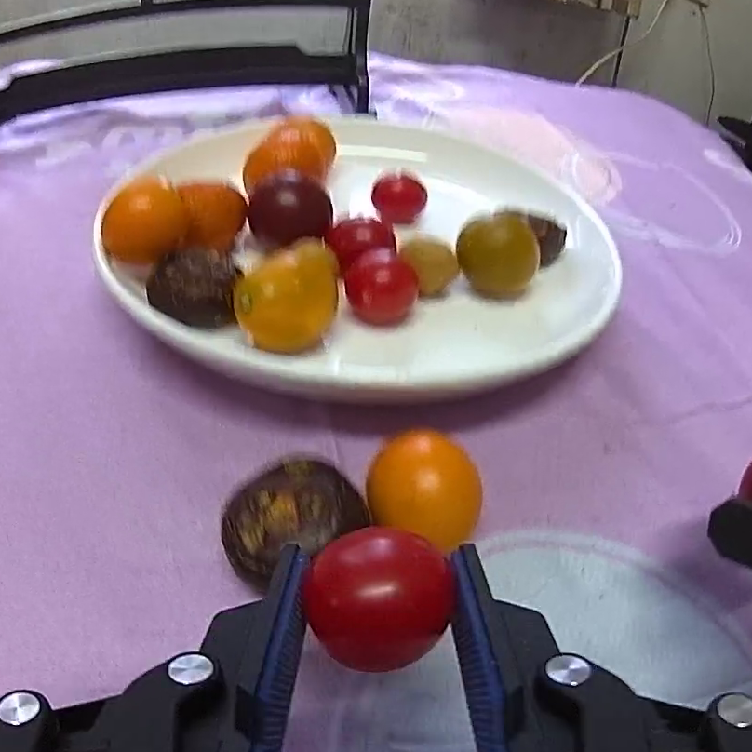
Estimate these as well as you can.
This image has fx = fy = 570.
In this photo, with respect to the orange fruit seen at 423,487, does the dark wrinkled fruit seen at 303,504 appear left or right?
Left
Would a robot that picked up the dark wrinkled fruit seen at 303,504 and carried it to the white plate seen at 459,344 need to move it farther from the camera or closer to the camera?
Farther
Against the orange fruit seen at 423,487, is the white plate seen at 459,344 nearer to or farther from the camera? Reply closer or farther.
Farther
